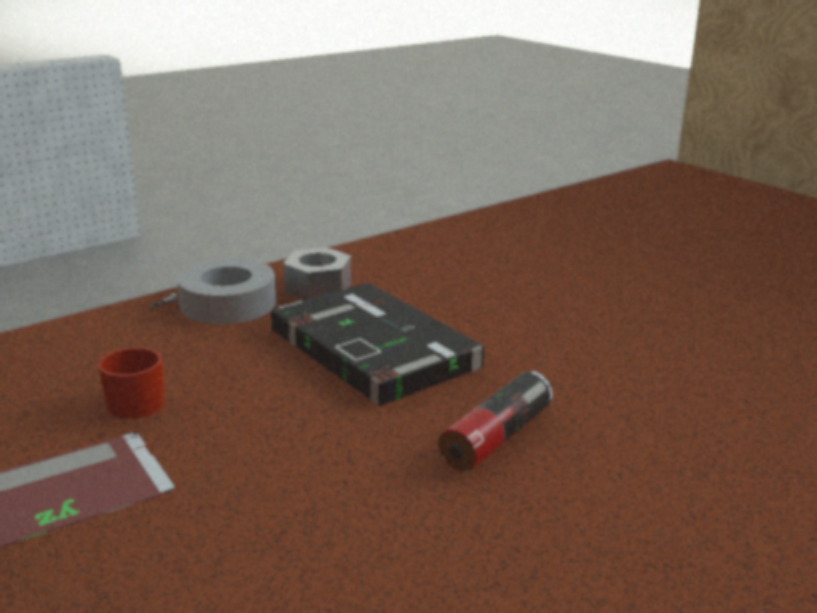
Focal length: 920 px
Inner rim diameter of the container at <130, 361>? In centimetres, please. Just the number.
2.7
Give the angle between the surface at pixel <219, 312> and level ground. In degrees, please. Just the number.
90
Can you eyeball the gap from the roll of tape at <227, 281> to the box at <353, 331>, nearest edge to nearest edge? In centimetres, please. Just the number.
2.1
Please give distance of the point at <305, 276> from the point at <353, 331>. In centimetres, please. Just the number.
8.0
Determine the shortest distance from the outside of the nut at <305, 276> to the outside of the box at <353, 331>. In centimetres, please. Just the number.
1.6
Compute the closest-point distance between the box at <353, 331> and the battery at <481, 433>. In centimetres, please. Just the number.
3.7
